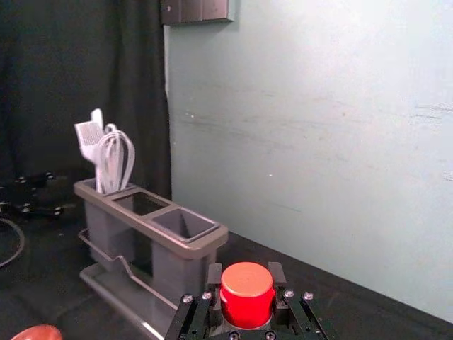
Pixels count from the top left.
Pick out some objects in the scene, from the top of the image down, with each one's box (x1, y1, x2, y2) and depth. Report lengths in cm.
1. black curtain: [0, 0, 171, 198]; 79.8 cm
2. white spatula: [91, 108, 104, 193]; 39.3 cm
3. gray utensil holder: [74, 178, 228, 305]; 26.5 cm

